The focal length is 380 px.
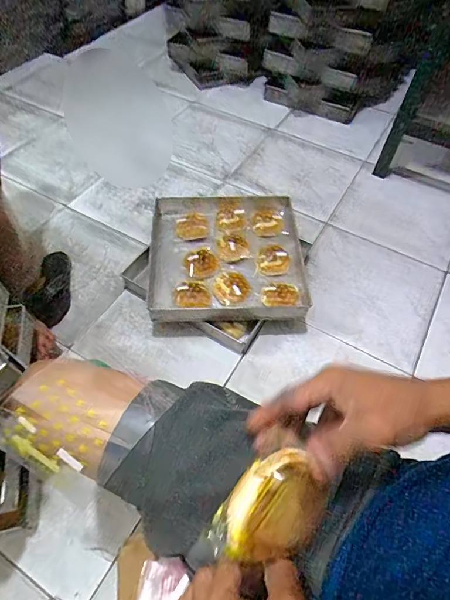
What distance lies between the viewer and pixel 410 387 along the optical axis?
12.64 inches

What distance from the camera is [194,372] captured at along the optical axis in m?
0.998

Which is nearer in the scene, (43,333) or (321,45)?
(43,333)

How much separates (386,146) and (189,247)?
0.871 meters

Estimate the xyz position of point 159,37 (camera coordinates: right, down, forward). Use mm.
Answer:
(-378, -1518, 2178)

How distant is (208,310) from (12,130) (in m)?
1.474

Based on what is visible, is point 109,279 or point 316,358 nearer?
point 316,358

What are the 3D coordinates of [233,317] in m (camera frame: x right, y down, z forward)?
(0.023, 0.046, 0.999)

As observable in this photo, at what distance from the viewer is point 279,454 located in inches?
12.42

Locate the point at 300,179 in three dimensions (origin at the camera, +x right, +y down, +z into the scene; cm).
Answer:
(30.0, -48.0, 149.9)

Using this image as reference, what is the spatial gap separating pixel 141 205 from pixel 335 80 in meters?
1.011

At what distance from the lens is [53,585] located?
28.88 inches

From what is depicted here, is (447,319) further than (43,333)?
Yes

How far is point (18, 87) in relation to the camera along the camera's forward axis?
2286mm

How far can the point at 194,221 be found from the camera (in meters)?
1.193

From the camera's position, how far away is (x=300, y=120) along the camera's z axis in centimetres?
183.0

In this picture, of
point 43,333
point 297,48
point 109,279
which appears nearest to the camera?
point 43,333

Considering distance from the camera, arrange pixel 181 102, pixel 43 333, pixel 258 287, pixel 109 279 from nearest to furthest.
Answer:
pixel 43 333 < pixel 258 287 < pixel 109 279 < pixel 181 102

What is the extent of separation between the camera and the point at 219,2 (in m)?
1.772

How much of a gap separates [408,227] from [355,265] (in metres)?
0.283

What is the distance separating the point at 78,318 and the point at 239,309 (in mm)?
514

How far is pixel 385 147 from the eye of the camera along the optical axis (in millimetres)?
1415

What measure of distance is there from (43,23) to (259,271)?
2270 mm
